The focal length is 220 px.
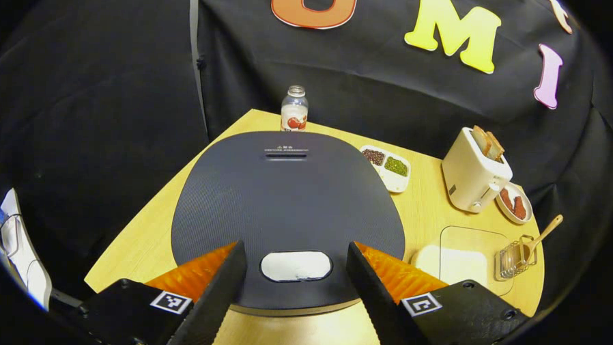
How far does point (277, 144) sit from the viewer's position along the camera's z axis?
0.830 feet

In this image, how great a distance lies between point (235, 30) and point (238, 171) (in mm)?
661

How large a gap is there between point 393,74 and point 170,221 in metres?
0.711

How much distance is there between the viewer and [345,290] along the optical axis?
132mm

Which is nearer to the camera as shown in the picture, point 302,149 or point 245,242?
point 245,242

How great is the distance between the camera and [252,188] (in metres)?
0.200

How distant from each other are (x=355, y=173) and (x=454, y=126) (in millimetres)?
591

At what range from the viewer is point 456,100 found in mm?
534

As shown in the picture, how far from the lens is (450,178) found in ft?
1.542

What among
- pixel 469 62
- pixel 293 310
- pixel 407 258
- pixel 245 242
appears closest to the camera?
pixel 293 310

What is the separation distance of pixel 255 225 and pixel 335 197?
78 mm

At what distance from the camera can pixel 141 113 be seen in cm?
55.8

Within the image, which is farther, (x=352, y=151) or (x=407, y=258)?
(x=407, y=258)

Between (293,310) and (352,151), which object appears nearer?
(293,310)

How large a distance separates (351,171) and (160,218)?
354 millimetres

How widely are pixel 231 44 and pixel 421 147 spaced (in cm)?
78.8

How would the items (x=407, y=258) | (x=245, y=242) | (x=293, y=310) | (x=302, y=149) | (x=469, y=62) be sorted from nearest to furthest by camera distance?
(x=293, y=310) → (x=245, y=242) → (x=302, y=149) → (x=407, y=258) → (x=469, y=62)

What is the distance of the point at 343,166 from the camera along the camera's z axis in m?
0.234

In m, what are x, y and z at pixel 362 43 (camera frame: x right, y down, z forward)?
(0.167, -0.433, 0.527)

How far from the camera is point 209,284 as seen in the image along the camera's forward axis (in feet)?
0.285

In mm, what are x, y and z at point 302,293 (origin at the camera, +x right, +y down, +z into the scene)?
(-3, 95, 129)

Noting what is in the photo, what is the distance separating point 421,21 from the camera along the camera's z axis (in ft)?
1.389

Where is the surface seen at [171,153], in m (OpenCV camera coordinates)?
(-0.547, -0.080, 0.760)
